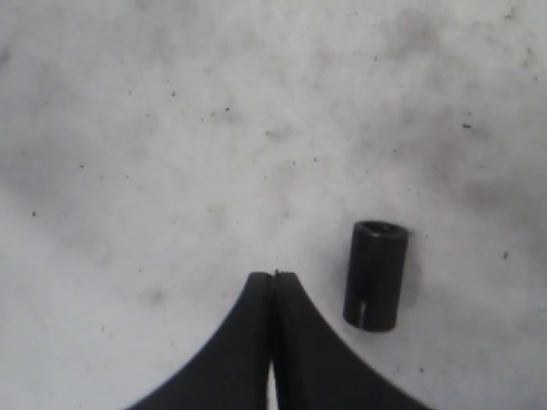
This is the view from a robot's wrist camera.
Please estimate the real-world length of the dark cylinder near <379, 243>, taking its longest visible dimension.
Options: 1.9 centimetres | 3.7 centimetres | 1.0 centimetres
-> 3.7 centimetres
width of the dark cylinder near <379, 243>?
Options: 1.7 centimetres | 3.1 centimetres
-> 1.7 centimetres
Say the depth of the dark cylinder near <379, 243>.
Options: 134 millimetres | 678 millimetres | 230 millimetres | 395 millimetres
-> 134 millimetres
